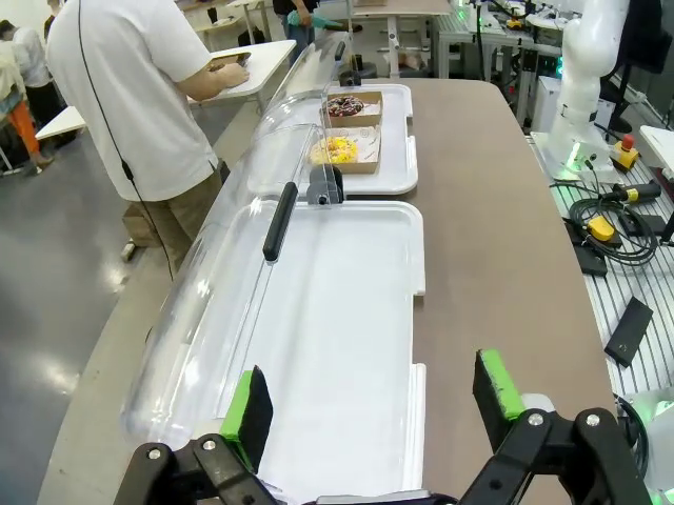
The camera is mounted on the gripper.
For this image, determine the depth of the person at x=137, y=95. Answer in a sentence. The picture puts the person at x=137, y=95 at a depth of 71.4 cm.
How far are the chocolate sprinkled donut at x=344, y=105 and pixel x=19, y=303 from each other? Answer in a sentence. Going straight from the chocolate sprinkled donut at x=344, y=105 to pixel x=19, y=303 covers 238.6 cm.
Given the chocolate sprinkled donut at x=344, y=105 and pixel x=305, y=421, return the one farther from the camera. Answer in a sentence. From the camera's viewpoint, the farther of the chocolate sprinkled donut at x=344, y=105 and pixel x=305, y=421 is the chocolate sprinkled donut at x=344, y=105.
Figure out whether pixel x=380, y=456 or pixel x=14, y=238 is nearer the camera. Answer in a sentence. Checking pixel x=14, y=238 against pixel x=380, y=456, the one with less depth is pixel x=380, y=456.
